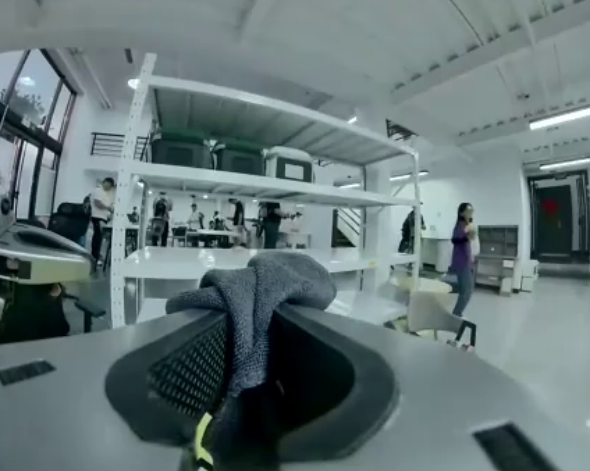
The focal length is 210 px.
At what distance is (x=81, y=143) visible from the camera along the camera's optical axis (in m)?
3.878

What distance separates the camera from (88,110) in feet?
12.382

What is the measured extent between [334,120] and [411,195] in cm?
436.7

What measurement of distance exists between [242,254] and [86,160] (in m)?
6.986

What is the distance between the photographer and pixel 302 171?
47.76 inches

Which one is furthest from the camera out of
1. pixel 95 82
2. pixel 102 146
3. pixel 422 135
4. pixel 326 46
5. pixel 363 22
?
pixel 102 146

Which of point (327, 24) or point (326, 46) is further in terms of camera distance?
point (326, 46)

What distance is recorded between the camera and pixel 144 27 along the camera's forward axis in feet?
2.784

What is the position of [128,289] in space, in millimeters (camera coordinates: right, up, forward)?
(-2139, -802, 2250)

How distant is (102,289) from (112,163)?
4.975 metres

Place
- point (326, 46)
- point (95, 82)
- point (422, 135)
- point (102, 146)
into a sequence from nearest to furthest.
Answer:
point (326, 46) < point (422, 135) < point (95, 82) < point (102, 146)

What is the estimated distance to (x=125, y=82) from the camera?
3681 millimetres

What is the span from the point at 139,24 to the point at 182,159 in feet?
4.482

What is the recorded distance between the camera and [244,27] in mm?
1115

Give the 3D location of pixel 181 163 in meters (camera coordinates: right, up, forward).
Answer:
(-0.528, 0.334, 0.852)

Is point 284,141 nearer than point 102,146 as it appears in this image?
Yes

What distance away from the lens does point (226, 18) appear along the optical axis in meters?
1.102

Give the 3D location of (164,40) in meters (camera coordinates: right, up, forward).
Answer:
(-0.949, 1.493, 0.997)

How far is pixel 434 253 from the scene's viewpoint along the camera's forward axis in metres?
4.389

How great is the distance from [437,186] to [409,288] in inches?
141.70

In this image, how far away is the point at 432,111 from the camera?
2.496 metres

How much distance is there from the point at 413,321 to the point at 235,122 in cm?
170.0

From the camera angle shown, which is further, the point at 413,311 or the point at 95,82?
the point at 95,82
